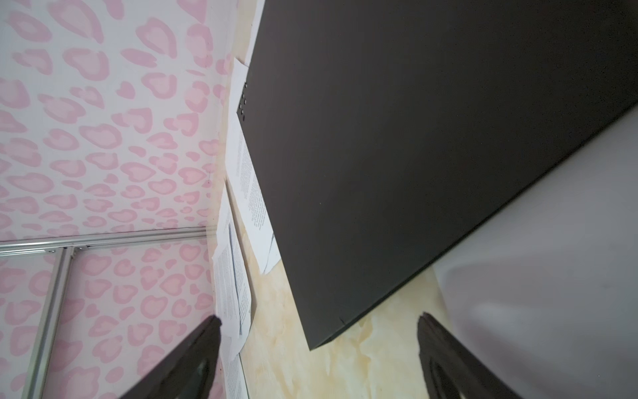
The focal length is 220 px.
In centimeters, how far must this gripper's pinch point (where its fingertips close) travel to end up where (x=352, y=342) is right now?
7.6

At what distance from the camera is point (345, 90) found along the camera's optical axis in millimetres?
142

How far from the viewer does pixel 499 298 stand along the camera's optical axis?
83 mm

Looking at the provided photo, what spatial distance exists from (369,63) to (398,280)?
111 millimetres

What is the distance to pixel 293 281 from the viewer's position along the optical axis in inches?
8.05

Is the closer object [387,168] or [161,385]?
[161,385]

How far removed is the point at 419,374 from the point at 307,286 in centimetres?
9.6

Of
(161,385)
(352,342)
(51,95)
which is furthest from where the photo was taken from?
(51,95)

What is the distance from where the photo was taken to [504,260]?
8.2 centimetres

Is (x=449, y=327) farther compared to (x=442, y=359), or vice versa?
(x=449, y=327)

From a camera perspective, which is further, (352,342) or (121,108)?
(121,108)

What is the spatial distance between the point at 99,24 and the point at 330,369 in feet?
1.95

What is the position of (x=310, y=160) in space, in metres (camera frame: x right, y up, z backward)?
(-0.005, 0.030, -0.178)

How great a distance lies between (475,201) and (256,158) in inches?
9.42

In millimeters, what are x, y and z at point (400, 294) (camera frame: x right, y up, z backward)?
(45, -47, -120)

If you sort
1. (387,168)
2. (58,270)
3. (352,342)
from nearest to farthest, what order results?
(387,168)
(352,342)
(58,270)

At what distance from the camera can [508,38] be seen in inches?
3.02

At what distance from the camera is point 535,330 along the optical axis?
7.5cm

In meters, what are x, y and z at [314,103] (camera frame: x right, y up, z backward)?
(-0.002, 0.069, -0.170)

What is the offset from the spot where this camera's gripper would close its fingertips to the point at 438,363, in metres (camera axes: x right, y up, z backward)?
(0.043, -0.003, 0.017)

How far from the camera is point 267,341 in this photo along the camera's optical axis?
0.30 metres

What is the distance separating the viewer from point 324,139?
6.32 inches

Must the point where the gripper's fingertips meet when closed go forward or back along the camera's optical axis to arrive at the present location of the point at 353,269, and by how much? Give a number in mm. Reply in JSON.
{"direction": "forward", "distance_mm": 46}

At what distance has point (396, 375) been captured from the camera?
0.403 ft

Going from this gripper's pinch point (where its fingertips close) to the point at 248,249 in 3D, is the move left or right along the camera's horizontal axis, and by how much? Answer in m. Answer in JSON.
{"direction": "left", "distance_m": 0.111}

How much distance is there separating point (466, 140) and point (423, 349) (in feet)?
0.26

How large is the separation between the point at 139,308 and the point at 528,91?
954mm
